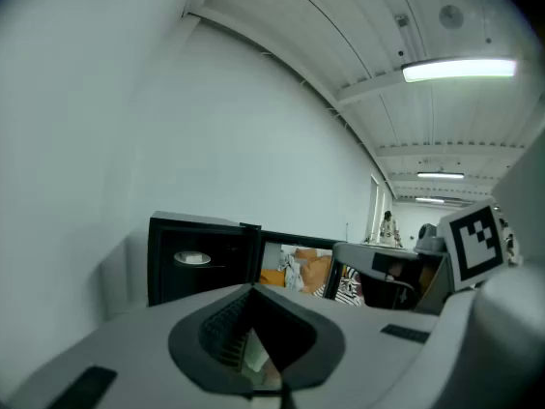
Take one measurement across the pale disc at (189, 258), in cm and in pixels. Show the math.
Actual size: about 14.2 cm
Opposite edges: (174, 258), (210, 258)
Size in the image = 210 - 174 = 36 px
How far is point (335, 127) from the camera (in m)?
1.672
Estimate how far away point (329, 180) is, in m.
1.625
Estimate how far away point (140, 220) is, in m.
0.691
